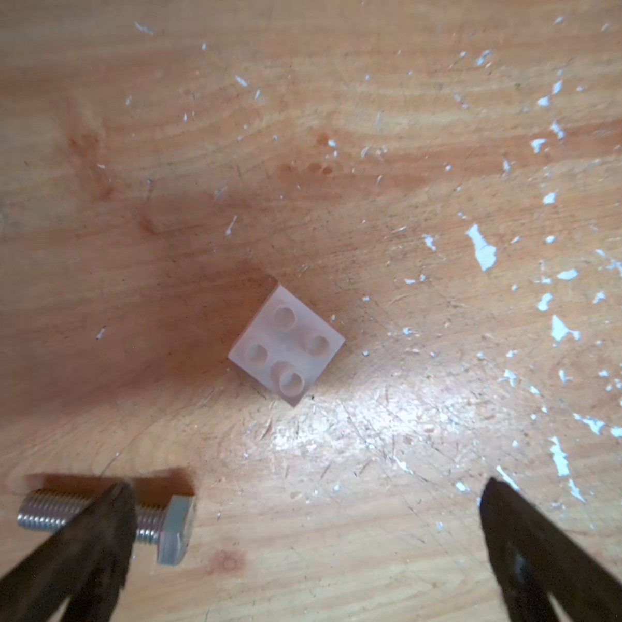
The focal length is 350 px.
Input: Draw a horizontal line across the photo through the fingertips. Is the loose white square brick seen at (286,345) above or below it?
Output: above
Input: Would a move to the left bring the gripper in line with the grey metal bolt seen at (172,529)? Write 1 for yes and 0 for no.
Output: 1
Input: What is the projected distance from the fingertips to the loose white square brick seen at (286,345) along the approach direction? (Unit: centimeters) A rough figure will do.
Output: 5 centimeters
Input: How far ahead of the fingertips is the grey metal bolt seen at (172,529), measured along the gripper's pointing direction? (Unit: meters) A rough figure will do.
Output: 0.02 meters
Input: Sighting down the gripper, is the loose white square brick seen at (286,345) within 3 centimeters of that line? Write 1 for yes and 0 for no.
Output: 1
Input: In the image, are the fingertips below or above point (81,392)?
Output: below
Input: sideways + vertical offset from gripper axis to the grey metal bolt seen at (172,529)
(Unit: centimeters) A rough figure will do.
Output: left by 5 centimeters; down by 5 centimeters
